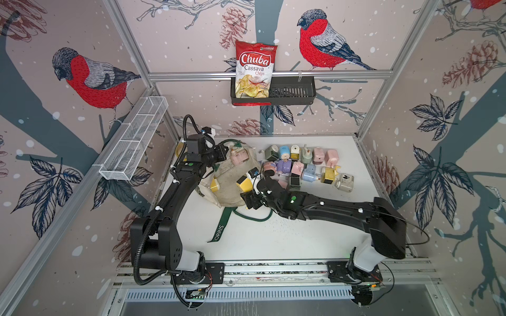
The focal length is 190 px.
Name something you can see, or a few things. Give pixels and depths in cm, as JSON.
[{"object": "purple sharpener", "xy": [286, 167], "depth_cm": 101.0}, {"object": "pink square sharpener", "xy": [332, 156], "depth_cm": 103.5}, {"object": "yellow black square sharpener", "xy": [327, 174], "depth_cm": 99.3}, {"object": "pale green sharpener", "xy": [306, 158], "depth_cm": 104.7}, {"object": "white wire mesh basket", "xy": [118, 166], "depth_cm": 70.2}, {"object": "red cassava chips bag", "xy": [254, 74], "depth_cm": 86.3}]
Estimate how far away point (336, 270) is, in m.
0.744
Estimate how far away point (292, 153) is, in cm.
106.6
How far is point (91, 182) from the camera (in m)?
0.605
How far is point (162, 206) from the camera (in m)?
0.472
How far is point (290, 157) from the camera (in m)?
1.053
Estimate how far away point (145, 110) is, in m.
0.892
